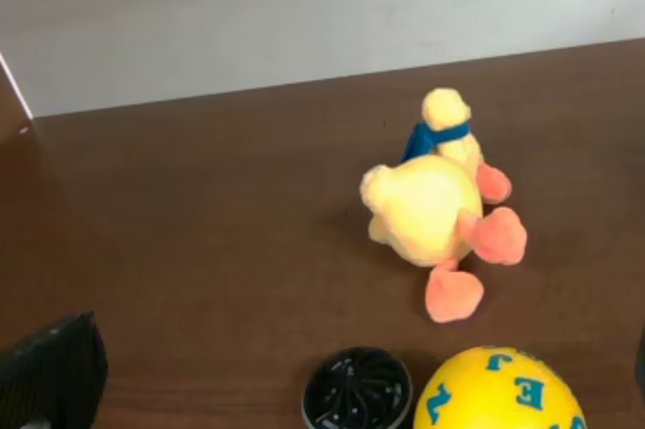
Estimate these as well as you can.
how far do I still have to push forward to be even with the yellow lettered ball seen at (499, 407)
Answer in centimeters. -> 7.3
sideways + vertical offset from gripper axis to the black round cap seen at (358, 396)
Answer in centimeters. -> left: 0.7, down: 14.2
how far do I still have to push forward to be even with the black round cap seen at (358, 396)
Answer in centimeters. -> 10.6
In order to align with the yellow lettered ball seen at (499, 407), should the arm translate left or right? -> right
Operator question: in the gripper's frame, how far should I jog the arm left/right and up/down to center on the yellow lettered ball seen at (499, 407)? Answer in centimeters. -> right: 4.7, down: 10.8
